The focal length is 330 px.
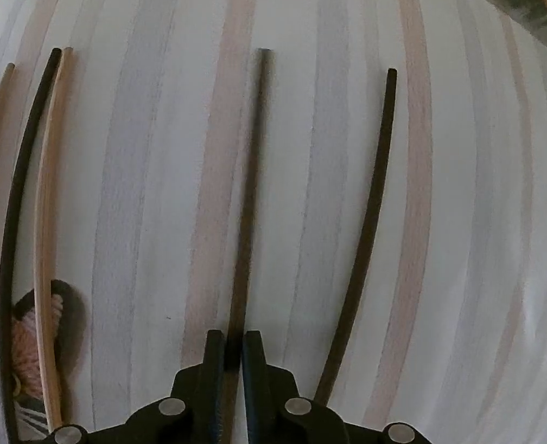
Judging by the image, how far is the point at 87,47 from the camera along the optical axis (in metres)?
0.109

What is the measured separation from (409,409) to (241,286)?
0.099m

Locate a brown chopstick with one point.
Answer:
(251, 190)

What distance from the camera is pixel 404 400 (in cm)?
12.7

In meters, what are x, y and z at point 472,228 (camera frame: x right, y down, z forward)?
(0.089, 0.001, 0.130)

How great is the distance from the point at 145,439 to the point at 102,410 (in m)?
0.077

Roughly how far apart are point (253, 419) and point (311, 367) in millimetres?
54

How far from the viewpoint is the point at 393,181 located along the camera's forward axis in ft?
0.408

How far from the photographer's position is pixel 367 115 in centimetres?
12.3

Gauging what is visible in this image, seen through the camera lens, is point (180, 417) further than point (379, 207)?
No

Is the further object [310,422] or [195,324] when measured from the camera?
[195,324]

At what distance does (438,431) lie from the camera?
13.1 centimetres

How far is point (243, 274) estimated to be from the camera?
11.7cm

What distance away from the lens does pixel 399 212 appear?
0.125 m

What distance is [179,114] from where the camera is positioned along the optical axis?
11.4 cm

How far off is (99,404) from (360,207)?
13.2 cm

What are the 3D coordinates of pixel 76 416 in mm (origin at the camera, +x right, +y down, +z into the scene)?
(-84, 83, 107)
